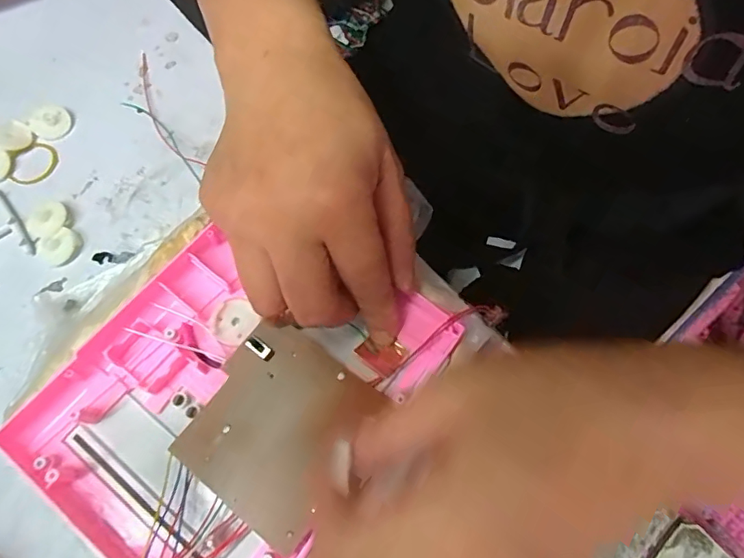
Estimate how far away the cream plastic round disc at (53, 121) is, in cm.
32.8
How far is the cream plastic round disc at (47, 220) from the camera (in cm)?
30.0
